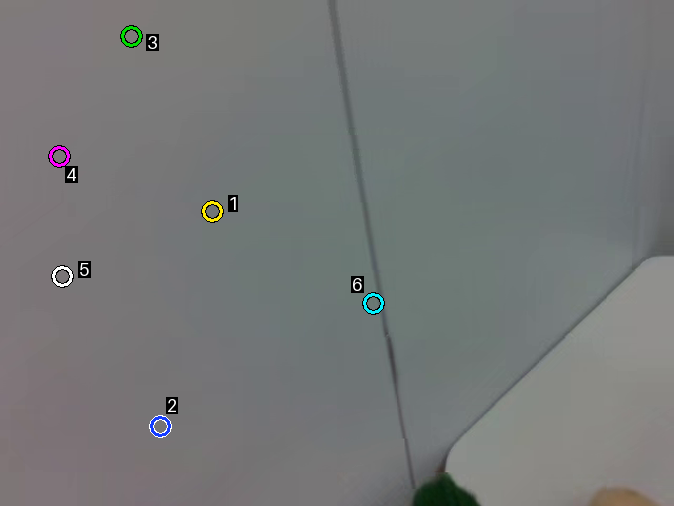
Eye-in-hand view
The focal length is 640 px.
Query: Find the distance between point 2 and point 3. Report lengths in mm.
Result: Taking depth into account, point 2 and point 3 are 214 millimetres apart.
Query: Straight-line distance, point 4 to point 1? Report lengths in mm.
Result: The Euclidean distance from point 4 to point 1 measures 86 millimetres.
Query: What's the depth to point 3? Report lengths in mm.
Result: Measured from the camera, point 3 is 301 millimetres away.
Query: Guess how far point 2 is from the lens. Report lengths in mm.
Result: The camera depth at point 2 is 374 millimetres.
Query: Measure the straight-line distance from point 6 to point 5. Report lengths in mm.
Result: In the real scene, point 6 and point 5 are separated by 225 millimetres, point to point.
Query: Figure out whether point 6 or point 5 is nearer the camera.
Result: Looking at point 5 and point 6, the camera sits closer to point 5.
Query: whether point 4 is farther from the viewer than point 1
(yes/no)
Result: No
